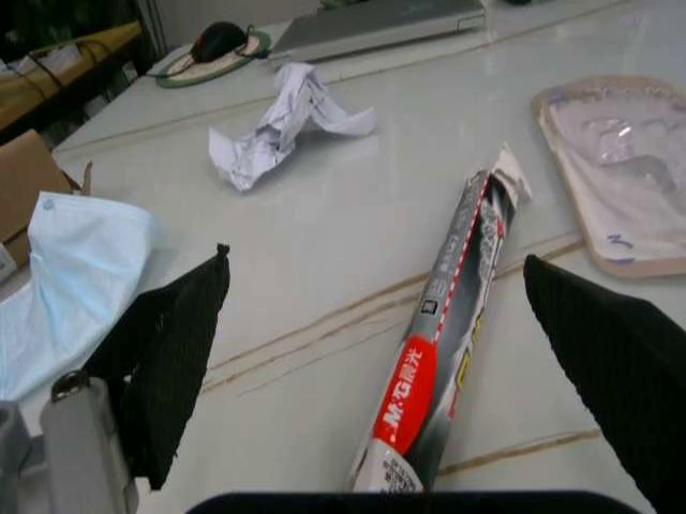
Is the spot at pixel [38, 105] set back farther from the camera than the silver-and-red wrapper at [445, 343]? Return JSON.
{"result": true}

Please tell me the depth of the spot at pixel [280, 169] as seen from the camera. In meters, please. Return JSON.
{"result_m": 0.328}

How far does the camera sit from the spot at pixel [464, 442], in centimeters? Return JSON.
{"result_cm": 15.0}

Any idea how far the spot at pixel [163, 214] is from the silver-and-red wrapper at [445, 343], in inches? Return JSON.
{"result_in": 10.8}

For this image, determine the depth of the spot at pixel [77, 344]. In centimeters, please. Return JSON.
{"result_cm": 23.1}

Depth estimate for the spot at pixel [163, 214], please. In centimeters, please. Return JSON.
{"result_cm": 31.8}

